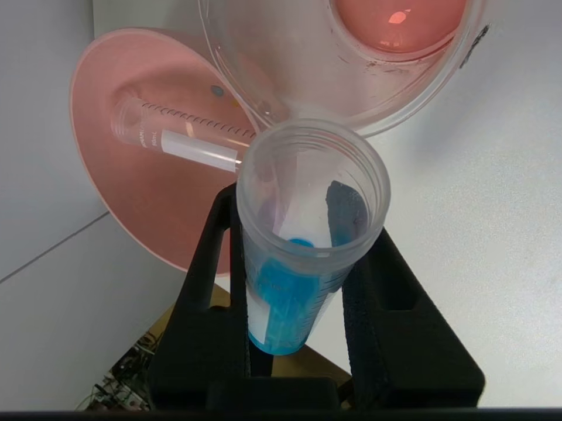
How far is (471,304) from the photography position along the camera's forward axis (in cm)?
25.4

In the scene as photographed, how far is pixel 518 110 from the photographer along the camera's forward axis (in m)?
0.187

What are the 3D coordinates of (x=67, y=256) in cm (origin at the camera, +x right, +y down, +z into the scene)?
(-23.0, 4.9, 39.0)

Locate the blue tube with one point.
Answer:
(305, 233)

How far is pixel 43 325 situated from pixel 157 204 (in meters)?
0.262

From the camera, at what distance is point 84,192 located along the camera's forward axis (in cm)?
36.9

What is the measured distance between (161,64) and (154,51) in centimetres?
2.1

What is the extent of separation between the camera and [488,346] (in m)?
0.264

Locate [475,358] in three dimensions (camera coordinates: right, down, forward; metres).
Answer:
(0.137, 0.104, 0.275)

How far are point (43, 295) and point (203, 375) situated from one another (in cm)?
40.4

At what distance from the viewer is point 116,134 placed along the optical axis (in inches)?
9.41

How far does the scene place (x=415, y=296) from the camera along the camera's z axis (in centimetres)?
8.2

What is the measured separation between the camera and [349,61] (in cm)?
21.2

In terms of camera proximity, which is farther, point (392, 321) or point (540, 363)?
point (540, 363)

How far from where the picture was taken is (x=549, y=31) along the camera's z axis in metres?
0.167

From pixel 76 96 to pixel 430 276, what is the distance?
252mm

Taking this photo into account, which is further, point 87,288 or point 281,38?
point 87,288

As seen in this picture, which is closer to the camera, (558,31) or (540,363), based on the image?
(558,31)
